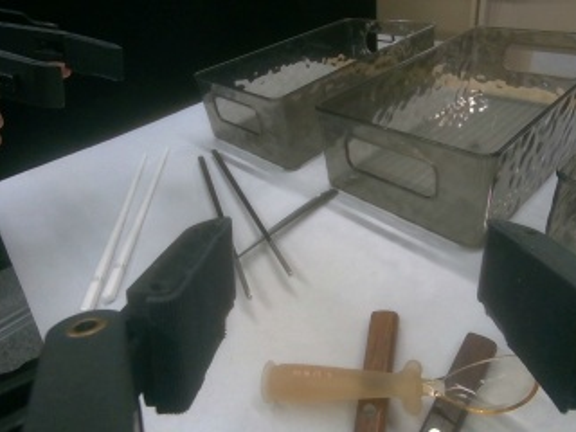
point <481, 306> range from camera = 22.6 cm
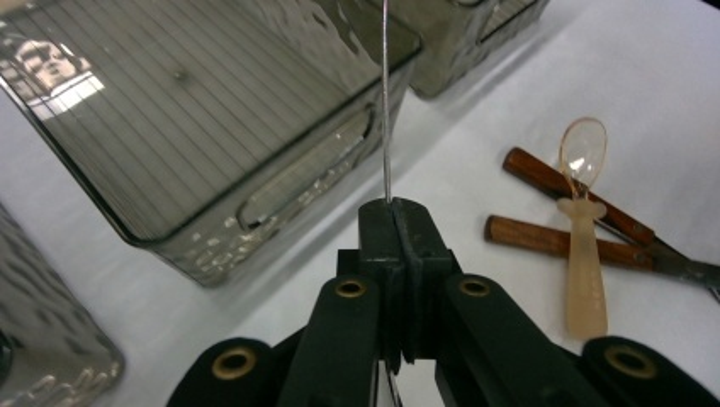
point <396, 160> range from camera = 23.8 cm
